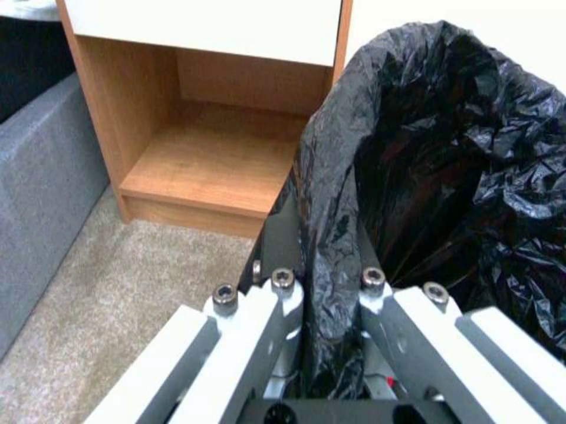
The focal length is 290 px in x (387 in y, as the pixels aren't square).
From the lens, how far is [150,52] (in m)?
0.607

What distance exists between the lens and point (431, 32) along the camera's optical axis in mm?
150

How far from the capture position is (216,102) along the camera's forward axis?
0.768 meters

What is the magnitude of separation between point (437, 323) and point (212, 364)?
0.183ft

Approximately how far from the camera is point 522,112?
16.8 centimetres

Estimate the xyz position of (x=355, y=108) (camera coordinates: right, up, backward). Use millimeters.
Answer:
(31, 32, -121)

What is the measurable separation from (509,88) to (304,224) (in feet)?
0.485

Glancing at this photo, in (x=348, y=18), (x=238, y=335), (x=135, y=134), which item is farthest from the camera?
(x=135, y=134)

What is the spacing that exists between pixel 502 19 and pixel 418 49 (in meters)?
0.654

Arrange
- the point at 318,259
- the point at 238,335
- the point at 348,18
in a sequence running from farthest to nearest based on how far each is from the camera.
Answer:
the point at 348,18 → the point at 318,259 → the point at 238,335

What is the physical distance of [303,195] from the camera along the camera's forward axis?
0.112 m

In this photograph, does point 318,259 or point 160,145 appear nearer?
point 318,259

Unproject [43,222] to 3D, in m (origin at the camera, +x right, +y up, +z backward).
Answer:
(-0.393, -0.017, -0.467)

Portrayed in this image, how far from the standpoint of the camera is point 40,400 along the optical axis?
382mm

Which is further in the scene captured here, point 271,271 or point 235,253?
point 235,253

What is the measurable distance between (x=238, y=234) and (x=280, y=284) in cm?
49.9

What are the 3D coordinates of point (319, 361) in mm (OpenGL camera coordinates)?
(11, -34, -86)

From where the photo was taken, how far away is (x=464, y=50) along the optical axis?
6.08 inches

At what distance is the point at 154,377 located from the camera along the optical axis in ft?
0.210

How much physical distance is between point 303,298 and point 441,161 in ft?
0.453

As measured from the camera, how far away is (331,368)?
0.281 feet

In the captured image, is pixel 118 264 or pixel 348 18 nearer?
pixel 348 18

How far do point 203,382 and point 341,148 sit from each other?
78 millimetres
